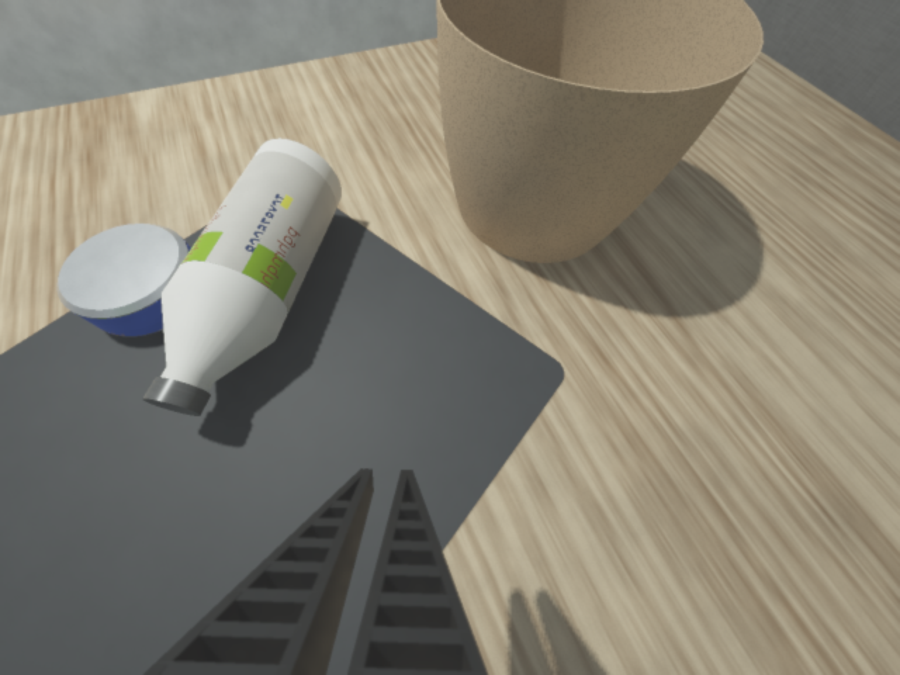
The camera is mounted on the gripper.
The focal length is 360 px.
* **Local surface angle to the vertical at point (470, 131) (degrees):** 5
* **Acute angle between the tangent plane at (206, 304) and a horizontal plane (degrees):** 33
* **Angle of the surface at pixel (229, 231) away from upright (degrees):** 89
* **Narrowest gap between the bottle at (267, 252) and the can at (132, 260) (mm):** 13
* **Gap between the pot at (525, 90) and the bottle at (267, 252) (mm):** 91
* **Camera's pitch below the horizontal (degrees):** 62
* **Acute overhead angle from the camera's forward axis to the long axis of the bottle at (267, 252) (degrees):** 6
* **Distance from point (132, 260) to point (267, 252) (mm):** 111
